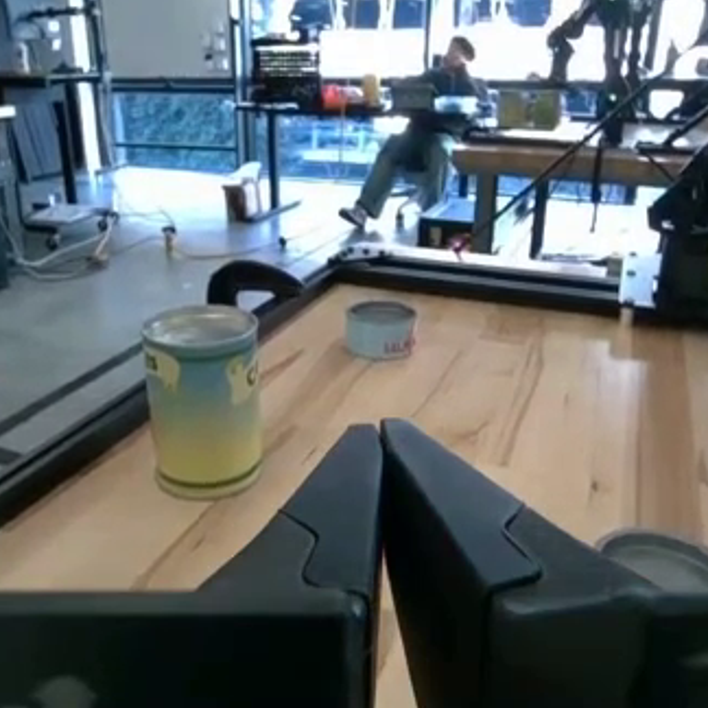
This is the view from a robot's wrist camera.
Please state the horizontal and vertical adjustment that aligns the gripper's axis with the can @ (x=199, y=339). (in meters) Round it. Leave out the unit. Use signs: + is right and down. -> [-0.07, 0.09]
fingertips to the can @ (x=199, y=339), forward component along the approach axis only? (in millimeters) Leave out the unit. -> 274
